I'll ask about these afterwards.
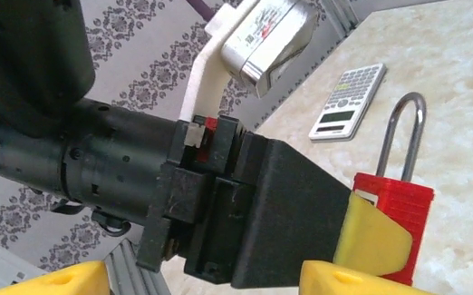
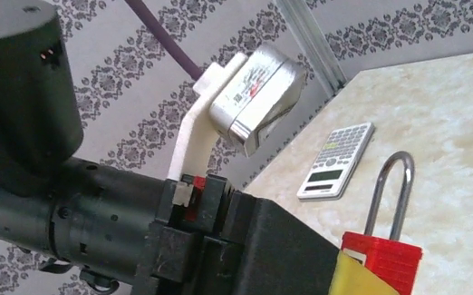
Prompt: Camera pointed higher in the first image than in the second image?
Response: No

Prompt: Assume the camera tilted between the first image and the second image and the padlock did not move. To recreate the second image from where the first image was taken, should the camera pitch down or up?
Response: Up

